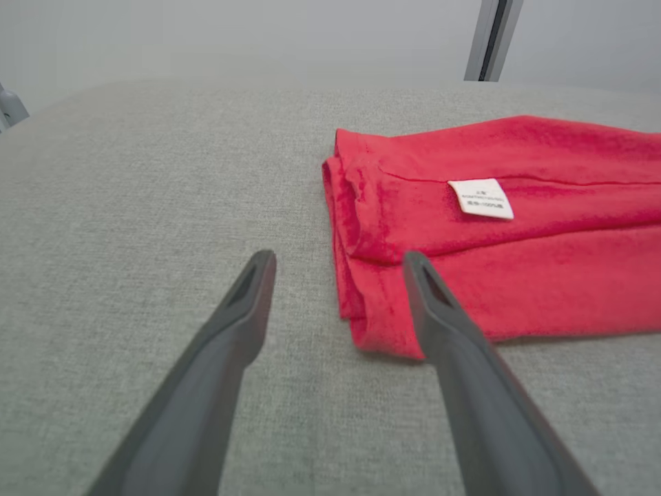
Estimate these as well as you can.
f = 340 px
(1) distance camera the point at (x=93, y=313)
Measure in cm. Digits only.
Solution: 15.7
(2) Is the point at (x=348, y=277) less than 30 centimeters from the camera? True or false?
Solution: True.
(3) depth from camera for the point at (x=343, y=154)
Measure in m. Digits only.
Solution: 0.202
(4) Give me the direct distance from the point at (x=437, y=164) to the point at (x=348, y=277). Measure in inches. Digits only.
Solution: 3.8
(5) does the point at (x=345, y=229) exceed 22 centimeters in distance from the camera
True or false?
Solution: False.
